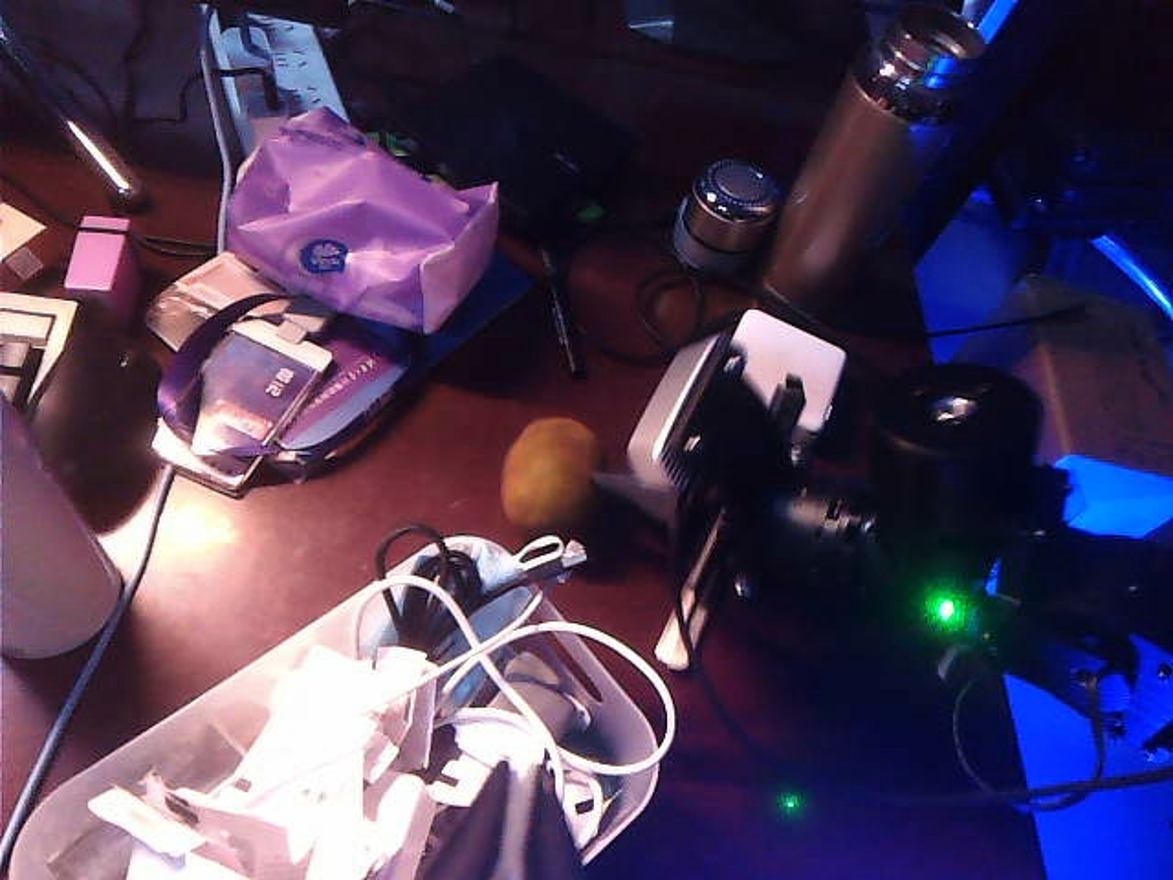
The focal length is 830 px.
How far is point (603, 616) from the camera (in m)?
0.481
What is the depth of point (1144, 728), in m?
0.310
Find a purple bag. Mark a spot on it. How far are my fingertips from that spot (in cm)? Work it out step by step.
Where the fingertips would meet: pixel (520, 775), depth ≈ 9.5 cm
Purple bag: pixel (332, 219), depth ≈ 48.5 cm
Ahead = object depth - fingertip depth = 48.5 - 9.5 = 39.0 cm
Right of the fingertips ≈ -14.7 cm
Down from the fingertips ≈ -16.8 cm
Distance = √(ahead² + right² + down²) = √(39.0² + (-14.7)² + (-16.8)²) = 44.9 cm
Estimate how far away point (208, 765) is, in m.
0.350
